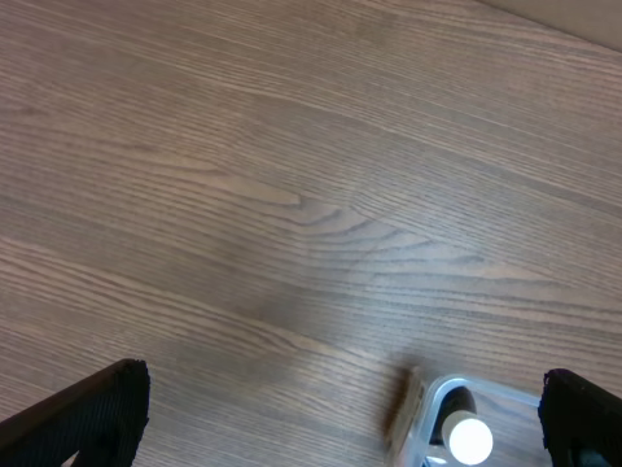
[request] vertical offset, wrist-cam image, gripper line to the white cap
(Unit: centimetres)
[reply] 16.9 down
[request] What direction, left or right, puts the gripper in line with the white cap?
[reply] right
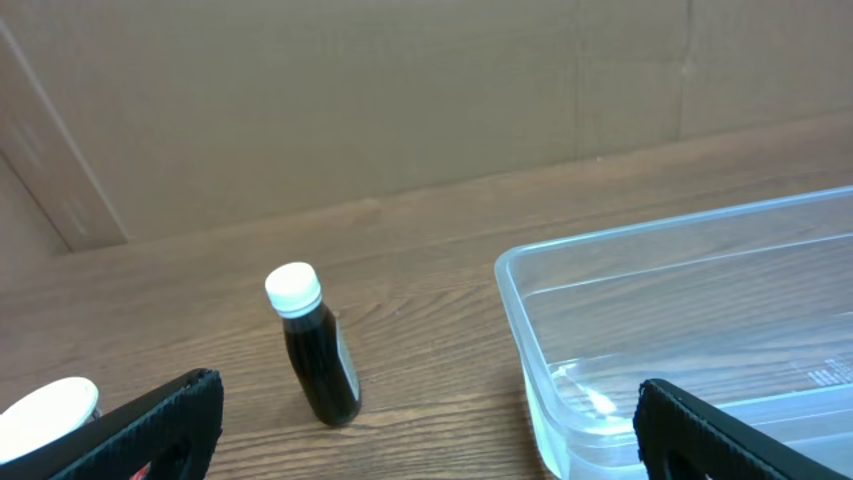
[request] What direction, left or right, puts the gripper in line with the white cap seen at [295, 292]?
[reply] left
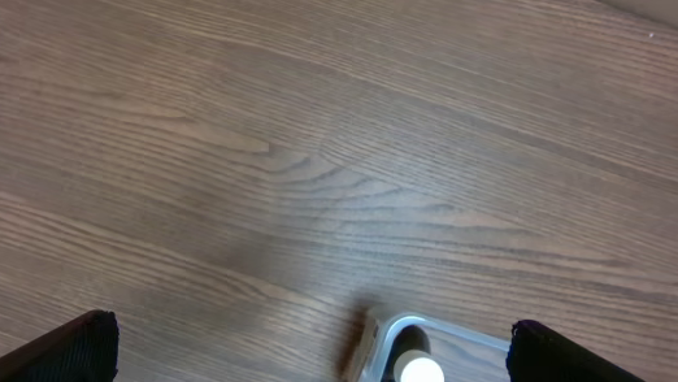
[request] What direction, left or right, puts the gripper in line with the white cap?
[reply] right
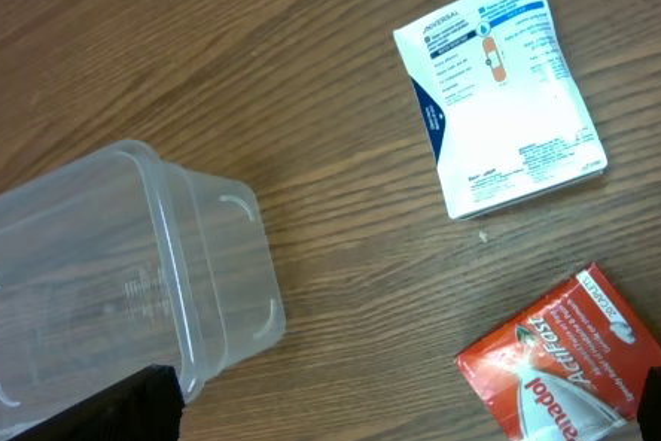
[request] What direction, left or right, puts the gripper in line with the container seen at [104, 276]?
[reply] left
